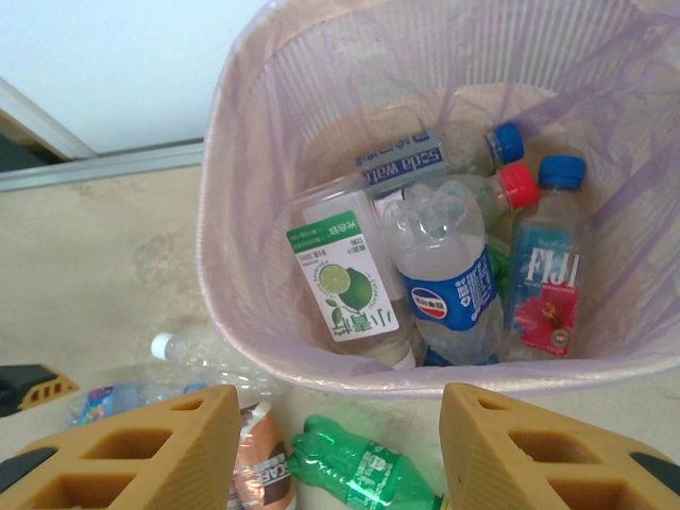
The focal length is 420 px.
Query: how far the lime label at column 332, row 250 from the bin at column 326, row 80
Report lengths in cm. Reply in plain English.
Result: The straight-line distance between the lime label at column 332, row 250 and the bin at column 326, row 80 is 13.0 cm.
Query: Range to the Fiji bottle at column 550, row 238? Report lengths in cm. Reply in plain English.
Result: In this image, the depth of the Fiji bottle at column 550, row 238 is roughly 30.2 cm.
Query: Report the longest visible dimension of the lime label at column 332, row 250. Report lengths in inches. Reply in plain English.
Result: Taking its longest dimension, the lime label at column 332, row 250 measures about 3.6 in.
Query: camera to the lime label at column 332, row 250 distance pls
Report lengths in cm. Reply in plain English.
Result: Relative to the camera, the lime label at column 332, row 250 sits at a depth of 29.0 cm.
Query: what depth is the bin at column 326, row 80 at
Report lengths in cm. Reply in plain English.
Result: Measured from the camera, the bin at column 326, row 80 is 31.4 cm away.
